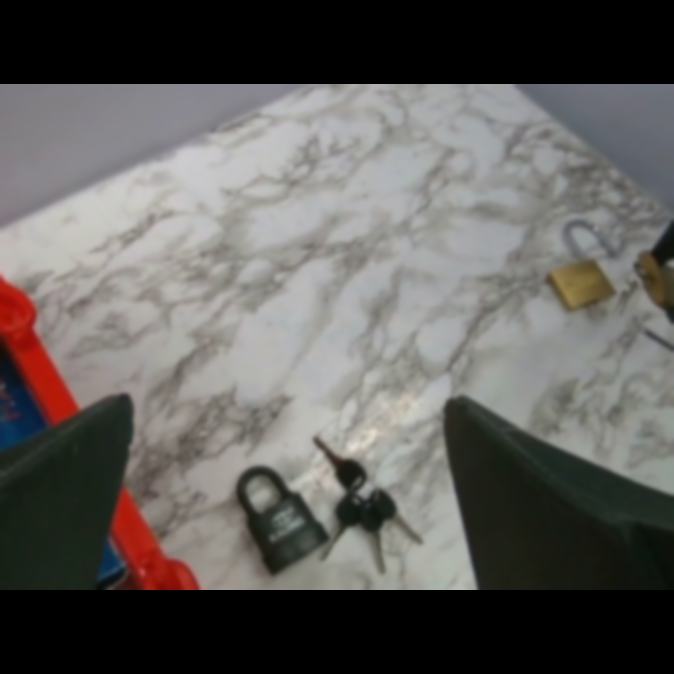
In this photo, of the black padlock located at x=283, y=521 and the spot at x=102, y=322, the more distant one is the spot at x=102, y=322.
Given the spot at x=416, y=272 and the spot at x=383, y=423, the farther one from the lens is the spot at x=416, y=272.
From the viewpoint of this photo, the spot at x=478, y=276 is 64.2 cm away.
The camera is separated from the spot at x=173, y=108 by 61.1 cm.
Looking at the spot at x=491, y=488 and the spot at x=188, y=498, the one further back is the spot at x=188, y=498.
